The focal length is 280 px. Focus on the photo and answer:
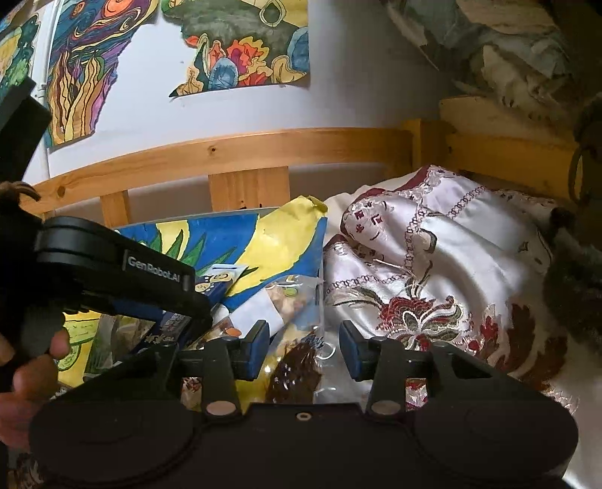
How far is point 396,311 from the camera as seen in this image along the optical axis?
0.645 feet

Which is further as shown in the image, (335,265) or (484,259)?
(335,265)

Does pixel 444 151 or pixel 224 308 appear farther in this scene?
pixel 444 151

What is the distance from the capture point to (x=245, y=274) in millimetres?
292

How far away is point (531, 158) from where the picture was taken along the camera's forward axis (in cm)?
23.1

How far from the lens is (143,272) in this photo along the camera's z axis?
12.0cm

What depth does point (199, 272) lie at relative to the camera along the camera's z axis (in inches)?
11.95

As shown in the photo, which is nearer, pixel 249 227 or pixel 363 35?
pixel 249 227

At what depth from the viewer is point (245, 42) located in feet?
1.19

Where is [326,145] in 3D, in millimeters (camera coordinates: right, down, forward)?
(33, -168, 392)

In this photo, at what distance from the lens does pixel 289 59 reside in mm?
388

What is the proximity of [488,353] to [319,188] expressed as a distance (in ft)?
1.11

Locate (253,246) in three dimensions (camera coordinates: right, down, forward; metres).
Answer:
(-0.059, -0.014, 0.326)

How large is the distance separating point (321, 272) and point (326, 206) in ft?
0.34

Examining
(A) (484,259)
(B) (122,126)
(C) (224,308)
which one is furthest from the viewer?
(B) (122,126)

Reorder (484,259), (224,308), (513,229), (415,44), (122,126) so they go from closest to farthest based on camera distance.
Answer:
(484,259) < (513,229) < (224,308) < (415,44) < (122,126)

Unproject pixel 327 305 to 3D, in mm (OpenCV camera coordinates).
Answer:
(18, 36, 215)

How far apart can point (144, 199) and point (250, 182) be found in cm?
17.2

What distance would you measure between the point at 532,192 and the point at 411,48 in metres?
0.36

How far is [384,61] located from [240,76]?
258mm

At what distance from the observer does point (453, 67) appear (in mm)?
283

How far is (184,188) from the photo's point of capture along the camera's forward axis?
38.9 centimetres

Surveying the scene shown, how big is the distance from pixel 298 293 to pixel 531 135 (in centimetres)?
32.5
